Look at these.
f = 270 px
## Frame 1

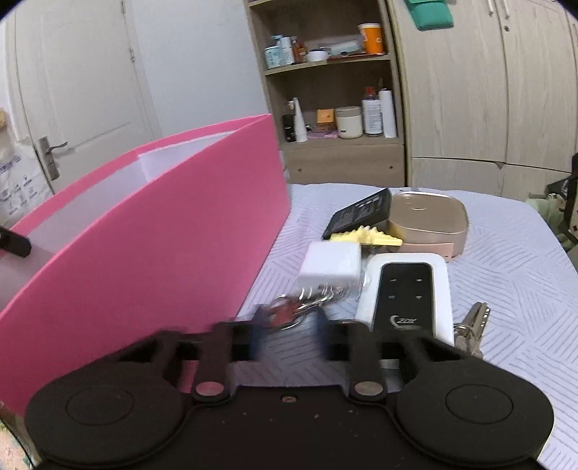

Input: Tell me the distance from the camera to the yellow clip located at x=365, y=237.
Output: ~20.1 cm
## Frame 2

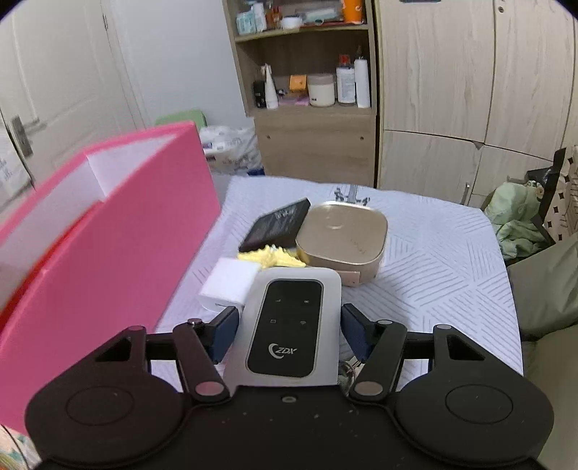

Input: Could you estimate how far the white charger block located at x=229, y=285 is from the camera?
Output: ~19.3 cm
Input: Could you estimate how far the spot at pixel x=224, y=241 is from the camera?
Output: ~26.8 cm
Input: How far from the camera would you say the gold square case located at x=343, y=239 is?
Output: ~21.1 cm
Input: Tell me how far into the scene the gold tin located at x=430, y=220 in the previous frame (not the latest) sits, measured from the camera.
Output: ~19.5 cm
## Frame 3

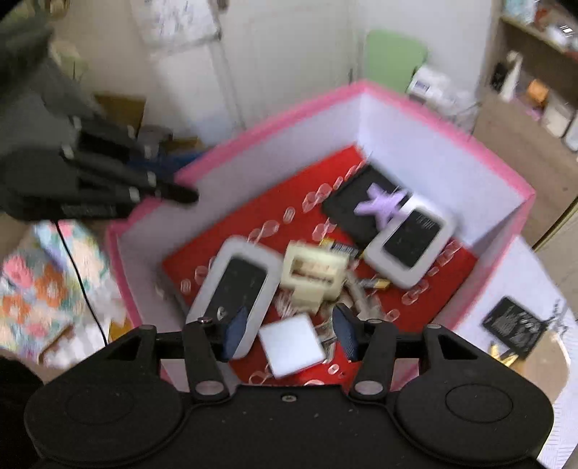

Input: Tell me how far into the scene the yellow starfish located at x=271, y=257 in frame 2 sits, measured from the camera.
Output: ~21.4 cm
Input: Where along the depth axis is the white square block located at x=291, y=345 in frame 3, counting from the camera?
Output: ~20.7 cm
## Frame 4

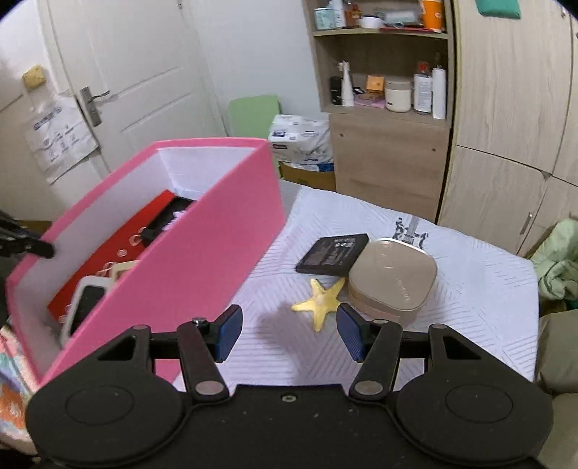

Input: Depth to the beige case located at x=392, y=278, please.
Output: ~21.5 cm
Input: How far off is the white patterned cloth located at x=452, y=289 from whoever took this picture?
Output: ~22.2 cm
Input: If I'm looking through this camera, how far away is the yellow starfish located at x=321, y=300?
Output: ~23.2 cm
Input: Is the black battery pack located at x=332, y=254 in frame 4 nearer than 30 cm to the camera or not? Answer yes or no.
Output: yes
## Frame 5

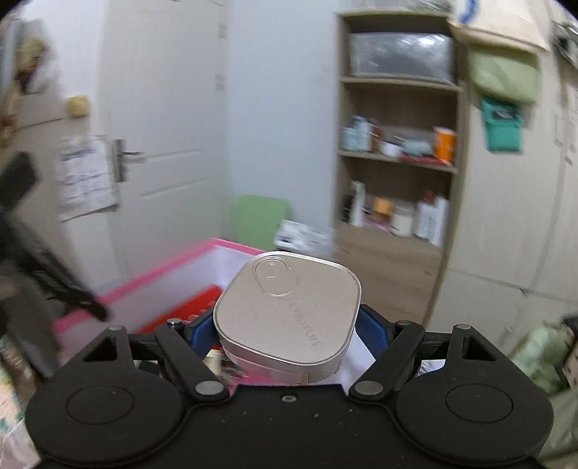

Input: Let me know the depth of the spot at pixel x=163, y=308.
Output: ~34.9 cm
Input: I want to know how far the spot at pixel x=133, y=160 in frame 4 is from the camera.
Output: ~32.0 cm
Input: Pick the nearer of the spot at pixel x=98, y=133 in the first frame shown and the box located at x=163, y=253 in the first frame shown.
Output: the box located at x=163, y=253 in the first frame shown
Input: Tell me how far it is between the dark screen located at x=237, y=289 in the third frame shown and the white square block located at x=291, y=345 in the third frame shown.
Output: ~6.8 cm
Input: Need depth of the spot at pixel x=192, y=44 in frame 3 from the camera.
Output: ~79.1 cm
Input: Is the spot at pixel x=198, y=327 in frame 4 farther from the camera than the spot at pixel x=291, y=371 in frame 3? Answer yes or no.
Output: no
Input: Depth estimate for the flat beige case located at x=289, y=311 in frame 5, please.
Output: ~11.2 cm
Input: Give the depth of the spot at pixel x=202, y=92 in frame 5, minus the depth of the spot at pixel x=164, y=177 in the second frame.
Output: 112.8 cm
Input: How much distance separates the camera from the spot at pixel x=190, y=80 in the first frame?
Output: ~121.1 cm
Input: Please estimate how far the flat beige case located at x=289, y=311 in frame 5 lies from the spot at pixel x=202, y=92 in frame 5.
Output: ~160.4 cm
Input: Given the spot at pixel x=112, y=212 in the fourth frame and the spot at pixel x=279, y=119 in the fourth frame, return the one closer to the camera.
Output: the spot at pixel x=112, y=212 in the fourth frame
